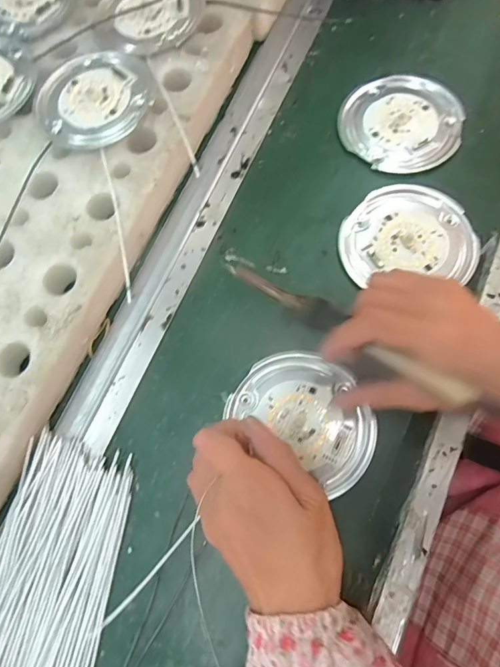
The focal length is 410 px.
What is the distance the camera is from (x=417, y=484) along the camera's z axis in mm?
284

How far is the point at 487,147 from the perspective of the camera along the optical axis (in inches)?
14.72

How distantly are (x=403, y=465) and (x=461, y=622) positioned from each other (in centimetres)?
15.2

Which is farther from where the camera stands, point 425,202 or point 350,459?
point 425,202

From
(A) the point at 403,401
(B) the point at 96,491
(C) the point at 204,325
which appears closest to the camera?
(A) the point at 403,401

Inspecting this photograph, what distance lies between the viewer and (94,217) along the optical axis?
338 millimetres

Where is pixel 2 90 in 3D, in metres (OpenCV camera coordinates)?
(-0.223, -0.218, 0.372)

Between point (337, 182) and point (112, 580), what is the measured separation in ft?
1.18

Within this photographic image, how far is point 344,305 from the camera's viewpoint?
0.34m

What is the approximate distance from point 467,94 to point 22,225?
408mm

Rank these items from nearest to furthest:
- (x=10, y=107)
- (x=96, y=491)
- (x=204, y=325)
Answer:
(x=96, y=491) < (x=204, y=325) < (x=10, y=107)

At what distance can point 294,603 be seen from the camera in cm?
21.2

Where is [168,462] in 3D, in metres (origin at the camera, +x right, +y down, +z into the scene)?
(-0.062, 0.097, 0.304)

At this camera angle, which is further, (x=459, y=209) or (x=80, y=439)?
(x=459, y=209)

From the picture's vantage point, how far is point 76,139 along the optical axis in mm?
355

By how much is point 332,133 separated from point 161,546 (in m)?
0.37

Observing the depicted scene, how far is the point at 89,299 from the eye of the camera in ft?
1.02

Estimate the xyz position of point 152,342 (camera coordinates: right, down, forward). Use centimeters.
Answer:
(-7.9, 0.8, 33.0)

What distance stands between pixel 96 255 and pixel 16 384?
0.11 metres

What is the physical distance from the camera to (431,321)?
23.7 centimetres

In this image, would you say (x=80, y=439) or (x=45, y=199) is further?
(x=45, y=199)

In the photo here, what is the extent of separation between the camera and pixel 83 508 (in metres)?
0.29

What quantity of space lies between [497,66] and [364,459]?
1.260 feet
